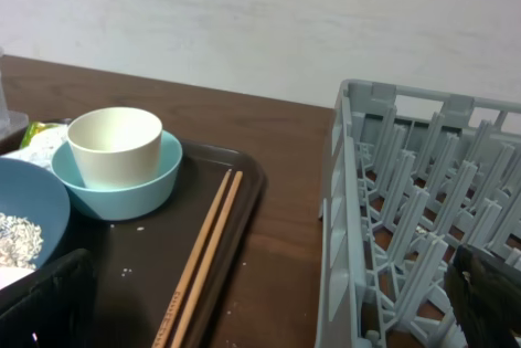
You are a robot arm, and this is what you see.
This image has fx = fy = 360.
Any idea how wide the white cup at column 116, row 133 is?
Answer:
2.6 inches
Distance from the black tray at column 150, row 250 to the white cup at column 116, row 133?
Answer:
4.4 inches
